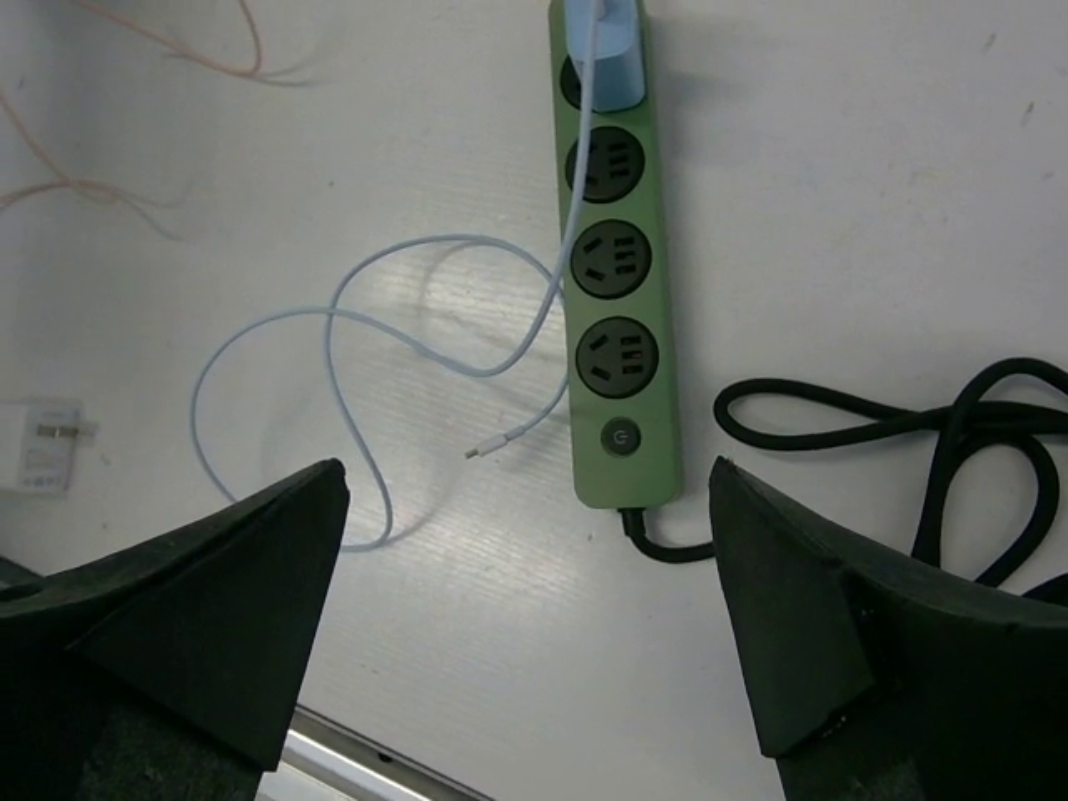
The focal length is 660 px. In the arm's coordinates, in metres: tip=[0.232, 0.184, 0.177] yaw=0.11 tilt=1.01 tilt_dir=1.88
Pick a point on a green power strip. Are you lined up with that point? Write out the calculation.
Green power strip: at (618, 296)
Where the gripper would land, going straight down: (636, 472)
Offset right in the picture ≈ -0.007 m
Offset up in the picture ≈ 0.078 m
Picture right, in the arm's axes = (cos(yaw), sin(yaw)) = (cos(0.11), sin(0.11)) = (0.994, 0.110)
Picture up, in the arm's axes = (-sin(yaw), cos(yaw)) = (-0.110, 0.994)
Move = offset right × picture right + offset up × picture up = -0.007 × (0.994, 0.110) + 0.078 × (-0.110, 0.994) = (-0.016, 0.077) m
New position = tip + move = (0.232, 0.184) + (-0.016, 0.077) = (0.216, 0.261) m
Length of the move = √((-0.016)² + 0.077²) = 0.079 m
Lined up (within 0.02 m)? 0.079 ≥ 0.02, so no
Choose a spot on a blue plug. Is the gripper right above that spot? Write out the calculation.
Blue plug: at (621, 59)
Where the gripper would land, going straight down: (636, 472)
Offset right in the picture ≈ 0.003 m
Offset up in the picture ≈ 0.165 m
Picture right, in the arm's axes = (cos(yaw), sin(yaw)) = (cos(0.11), sin(0.11)) = (0.994, 0.110)
Picture up, in the arm's axes = (-sin(yaw), cos(yaw)) = (-0.110, 0.994)
Move = offset right × picture right + offset up × picture up = 0.003 × (0.994, 0.110) + 0.165 × (-0.110, 0.994) = (-0.015, 0.164) m
New position = tip + move = (0.232, 0.184) + (-0.015, 0.164) = (0.217, 0.348) m
Length of the move = √((-0.015)² + 0.164²) = 0.165 m
Lined up (within 0.02 m)? 0.165 ≥ 0.02, so no
